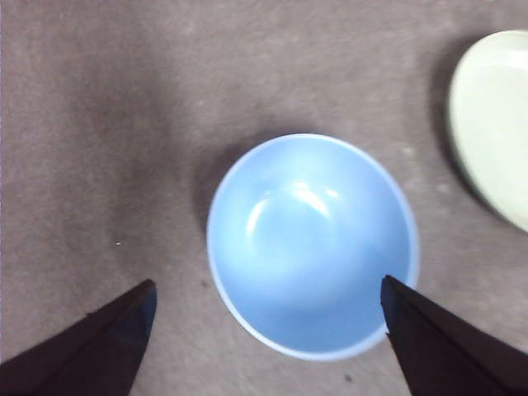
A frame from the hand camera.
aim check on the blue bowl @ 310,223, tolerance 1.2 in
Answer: no
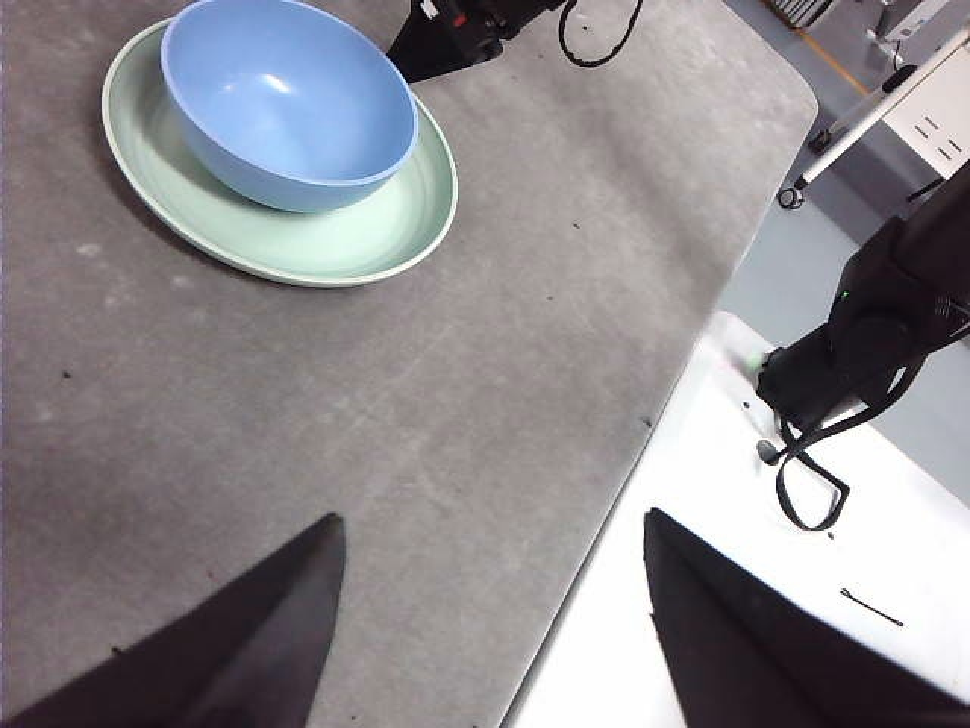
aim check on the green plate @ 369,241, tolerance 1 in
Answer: no
